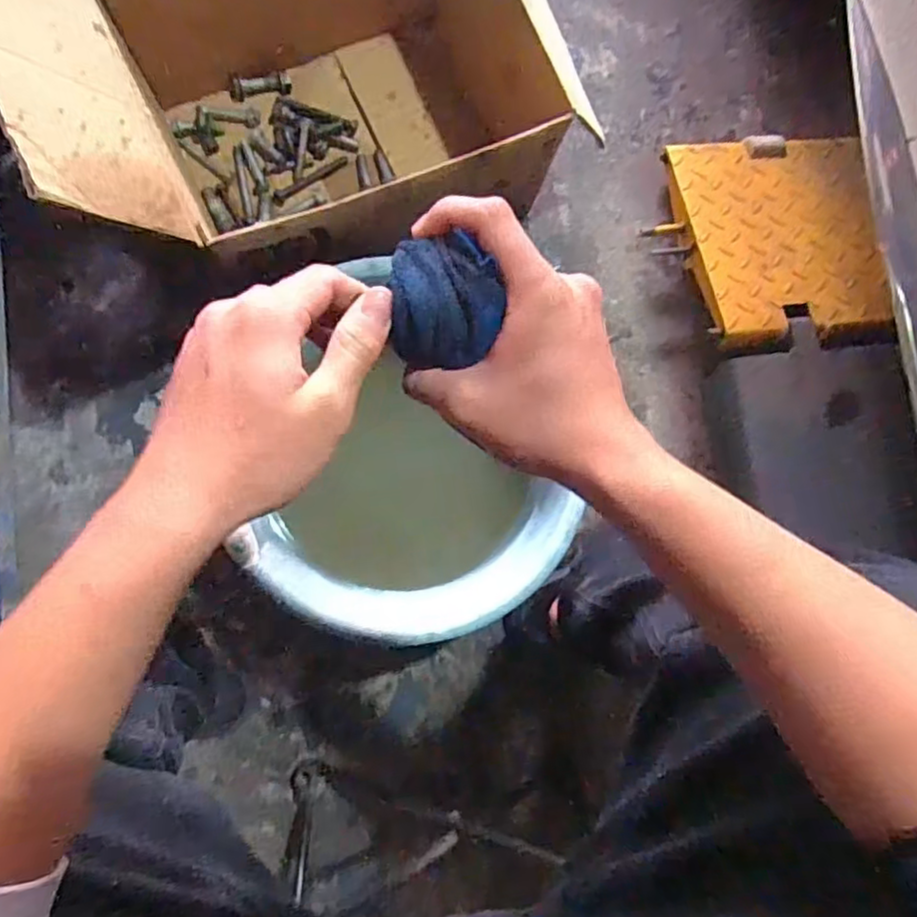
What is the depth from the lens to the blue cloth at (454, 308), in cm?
28.6
